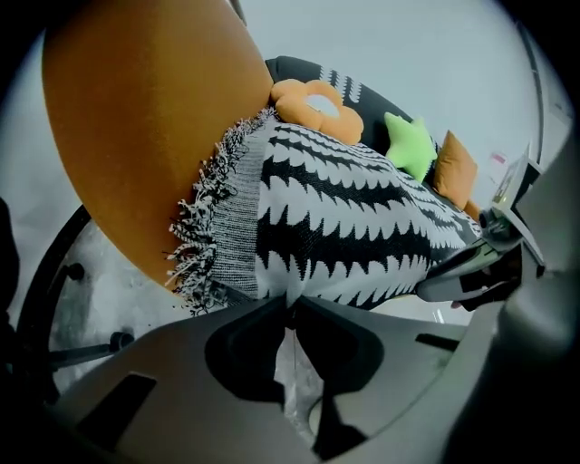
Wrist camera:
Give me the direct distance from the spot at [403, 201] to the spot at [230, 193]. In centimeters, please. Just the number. 19.3
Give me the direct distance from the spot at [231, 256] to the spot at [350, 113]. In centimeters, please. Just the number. 55.9
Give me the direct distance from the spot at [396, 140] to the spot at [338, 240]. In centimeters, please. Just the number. 61.5
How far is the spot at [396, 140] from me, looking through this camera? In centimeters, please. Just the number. 41.3
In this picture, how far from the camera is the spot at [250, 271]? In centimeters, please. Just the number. 9.9
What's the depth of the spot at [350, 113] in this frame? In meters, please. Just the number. 0.366
